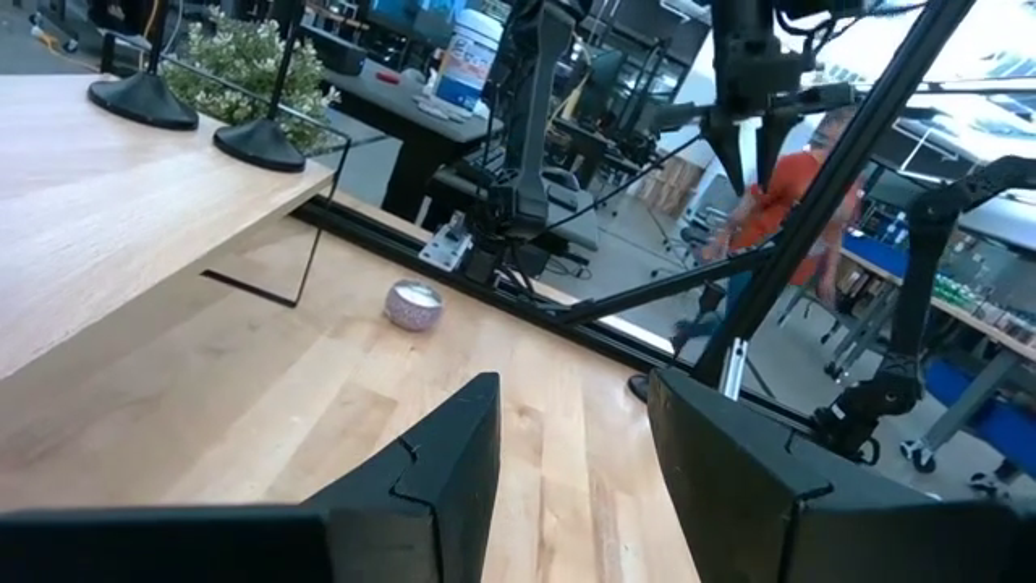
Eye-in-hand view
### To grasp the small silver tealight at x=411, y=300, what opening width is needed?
Close to 6.1cm.

